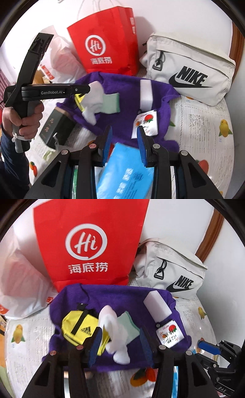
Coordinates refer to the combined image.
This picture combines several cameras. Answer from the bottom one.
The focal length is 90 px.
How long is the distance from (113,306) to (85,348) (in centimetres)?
18.9

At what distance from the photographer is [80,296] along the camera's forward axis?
23.9 cm

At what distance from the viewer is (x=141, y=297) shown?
285 mm

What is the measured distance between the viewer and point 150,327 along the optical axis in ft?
0.80

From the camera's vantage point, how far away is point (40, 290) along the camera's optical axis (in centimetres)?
18.8

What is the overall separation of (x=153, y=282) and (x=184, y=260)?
0.462ft

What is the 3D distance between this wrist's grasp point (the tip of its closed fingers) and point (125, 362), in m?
0.08

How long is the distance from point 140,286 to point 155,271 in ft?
0.25

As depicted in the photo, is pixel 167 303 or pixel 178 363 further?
pixel 167 303

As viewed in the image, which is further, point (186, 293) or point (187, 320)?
point (186, 293)

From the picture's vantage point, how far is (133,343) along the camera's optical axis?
21.4cm

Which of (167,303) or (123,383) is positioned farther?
(167,303)

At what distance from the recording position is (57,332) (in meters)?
0.16

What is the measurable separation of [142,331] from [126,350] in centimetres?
7.9

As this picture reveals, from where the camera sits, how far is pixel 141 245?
263mm

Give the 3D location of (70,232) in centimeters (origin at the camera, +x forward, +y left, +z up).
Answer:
(11.6, 9.3, 13.6)

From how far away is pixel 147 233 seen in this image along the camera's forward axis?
0.867 ft

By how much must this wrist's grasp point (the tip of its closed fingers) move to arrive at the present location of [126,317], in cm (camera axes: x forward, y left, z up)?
(10.3, -1.5, 0.5)

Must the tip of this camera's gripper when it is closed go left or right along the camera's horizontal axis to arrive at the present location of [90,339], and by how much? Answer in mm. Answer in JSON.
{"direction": "left", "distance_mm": 31}

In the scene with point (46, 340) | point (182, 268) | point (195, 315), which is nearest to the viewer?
point (46, 340)

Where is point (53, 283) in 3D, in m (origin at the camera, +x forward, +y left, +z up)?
(0.215, 0.195, 0.065)

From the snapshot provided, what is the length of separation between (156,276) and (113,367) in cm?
26.5

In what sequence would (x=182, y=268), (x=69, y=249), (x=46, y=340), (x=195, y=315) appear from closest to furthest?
(x=69, y=249), (x=46, y=340), (x=182, y=268), (x=195, y=315)

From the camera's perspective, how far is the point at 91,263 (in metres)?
0.19

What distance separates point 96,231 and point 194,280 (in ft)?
1.19

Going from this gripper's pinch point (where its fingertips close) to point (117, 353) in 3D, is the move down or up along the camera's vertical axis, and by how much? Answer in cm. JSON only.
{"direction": "down", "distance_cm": 5.1}

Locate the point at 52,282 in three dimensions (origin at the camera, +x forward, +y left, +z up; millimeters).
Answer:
(212, 196, 66)
